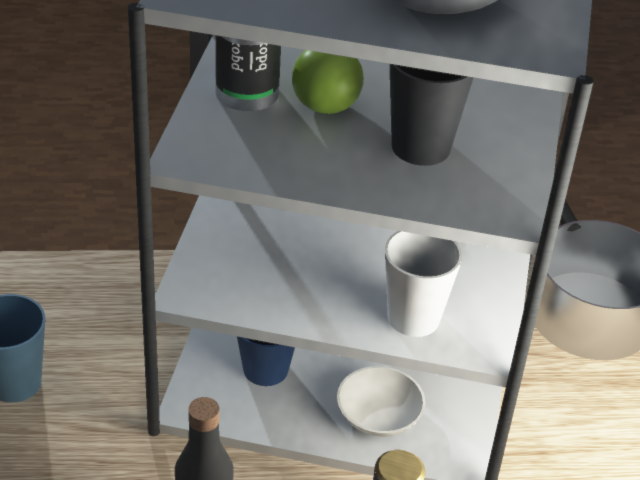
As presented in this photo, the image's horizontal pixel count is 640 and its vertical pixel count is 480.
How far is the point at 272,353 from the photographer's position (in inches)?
59.38

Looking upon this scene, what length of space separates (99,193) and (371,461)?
1639mm

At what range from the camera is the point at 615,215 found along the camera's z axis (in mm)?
3025

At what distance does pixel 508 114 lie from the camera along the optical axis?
136.9 cm

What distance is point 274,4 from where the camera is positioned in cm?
115.1

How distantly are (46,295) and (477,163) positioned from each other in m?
0.66

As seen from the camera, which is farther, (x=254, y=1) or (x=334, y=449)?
(x=334, y=449)

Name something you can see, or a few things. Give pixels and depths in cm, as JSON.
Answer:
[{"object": "bowl", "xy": [381, 400], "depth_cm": 154.9}, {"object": "pot", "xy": [595, 278], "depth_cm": 175.9}]

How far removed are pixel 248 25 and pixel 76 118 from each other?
2137 mm

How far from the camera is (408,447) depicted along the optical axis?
150.2 centimetres

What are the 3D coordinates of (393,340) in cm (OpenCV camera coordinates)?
(7.9, 10.7, 136.9)

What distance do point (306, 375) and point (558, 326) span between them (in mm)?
333

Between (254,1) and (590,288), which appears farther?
(590,288)

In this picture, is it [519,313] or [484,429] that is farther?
[484,429]

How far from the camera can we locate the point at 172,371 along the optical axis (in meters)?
1.59

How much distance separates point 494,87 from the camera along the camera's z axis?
1406mm

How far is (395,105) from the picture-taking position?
1259mm

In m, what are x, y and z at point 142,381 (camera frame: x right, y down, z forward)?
(-0.218, 0.174, 1.575)
